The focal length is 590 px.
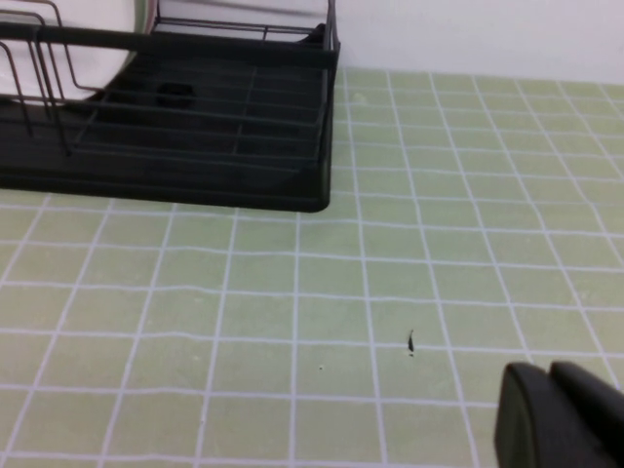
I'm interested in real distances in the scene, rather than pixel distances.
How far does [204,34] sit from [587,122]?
1.284 ft

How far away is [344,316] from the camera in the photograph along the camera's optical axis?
1.214ft

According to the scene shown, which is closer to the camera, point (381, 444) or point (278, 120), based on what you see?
point (381, 444)

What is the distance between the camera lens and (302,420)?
0.317 metres

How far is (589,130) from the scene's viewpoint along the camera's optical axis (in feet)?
1.827

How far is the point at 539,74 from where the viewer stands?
629mm

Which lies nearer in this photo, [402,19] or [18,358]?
[18,358]

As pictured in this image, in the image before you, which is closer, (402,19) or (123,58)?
(123,58)

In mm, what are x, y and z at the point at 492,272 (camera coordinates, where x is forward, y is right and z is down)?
(408, 126, 18)

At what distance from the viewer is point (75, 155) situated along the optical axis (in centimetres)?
44.9

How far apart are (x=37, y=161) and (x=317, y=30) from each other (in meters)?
0.315

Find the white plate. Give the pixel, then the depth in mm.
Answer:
[94,69], 496 mm

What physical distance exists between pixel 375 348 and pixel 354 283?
2.08 inches

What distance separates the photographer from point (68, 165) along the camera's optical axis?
0.441m

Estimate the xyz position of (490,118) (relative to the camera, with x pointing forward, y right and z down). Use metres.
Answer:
(0.557, 0.169, -0.120)

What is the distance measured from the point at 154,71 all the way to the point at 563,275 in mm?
391

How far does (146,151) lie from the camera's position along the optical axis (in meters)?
0.454

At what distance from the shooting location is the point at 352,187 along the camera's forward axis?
463 mm
